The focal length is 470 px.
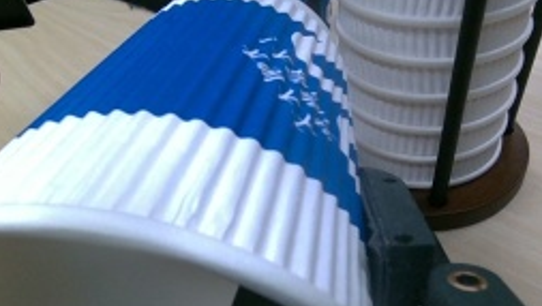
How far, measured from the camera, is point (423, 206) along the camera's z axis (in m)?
0.195

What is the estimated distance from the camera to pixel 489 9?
0.152 meters

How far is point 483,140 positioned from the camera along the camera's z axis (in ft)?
0.624

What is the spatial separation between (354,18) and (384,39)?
16 mm

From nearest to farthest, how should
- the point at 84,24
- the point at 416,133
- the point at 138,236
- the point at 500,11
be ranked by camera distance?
1. the point at 138,236
2. the point at 500,11
3. the point at 416,133
4. the point at 84,24

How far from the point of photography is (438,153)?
0.189 metres

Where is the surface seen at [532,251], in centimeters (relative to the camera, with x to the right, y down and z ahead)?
(10.8, 4.1, 18.3)

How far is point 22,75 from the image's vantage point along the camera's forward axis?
1.196 feet

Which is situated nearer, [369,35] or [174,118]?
[174,118]

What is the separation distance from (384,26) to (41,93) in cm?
26.4

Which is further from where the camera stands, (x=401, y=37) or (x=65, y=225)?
(x=401, y=37)

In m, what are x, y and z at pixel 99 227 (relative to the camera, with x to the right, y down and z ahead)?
(-0.017, 0.007, 0.046)

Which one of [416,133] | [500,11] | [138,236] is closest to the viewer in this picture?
[138,236]

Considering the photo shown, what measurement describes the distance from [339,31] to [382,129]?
4.4 centimetres

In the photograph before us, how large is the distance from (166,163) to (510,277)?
0.169m

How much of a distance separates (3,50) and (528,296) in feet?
1.387

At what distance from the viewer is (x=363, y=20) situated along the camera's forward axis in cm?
17.2

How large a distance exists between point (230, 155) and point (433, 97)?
13.3 centimetres

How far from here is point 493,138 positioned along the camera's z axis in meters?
0.195

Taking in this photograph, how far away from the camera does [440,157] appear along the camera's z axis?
0.585 feet

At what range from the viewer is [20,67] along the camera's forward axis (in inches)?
14.79

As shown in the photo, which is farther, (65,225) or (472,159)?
(472,159)

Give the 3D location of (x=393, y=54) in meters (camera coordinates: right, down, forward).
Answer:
(0.045, -0.036, 0.169)
